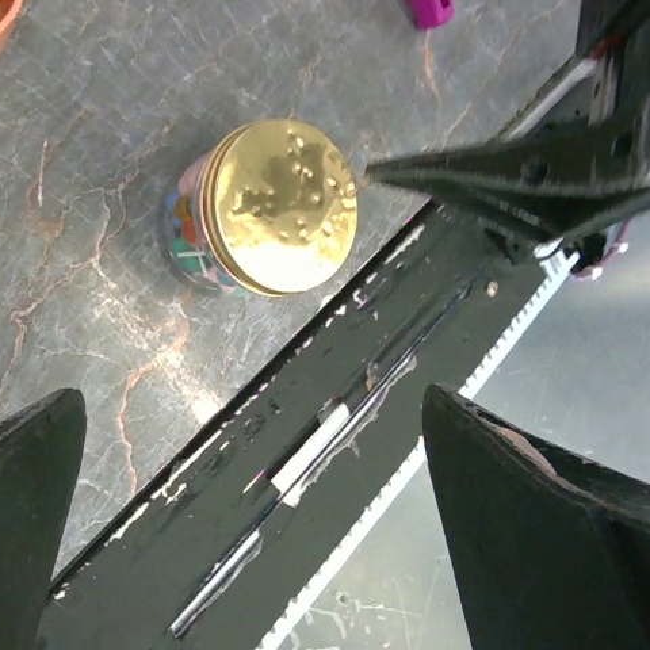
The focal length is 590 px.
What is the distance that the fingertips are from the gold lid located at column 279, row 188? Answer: 15.0 cm
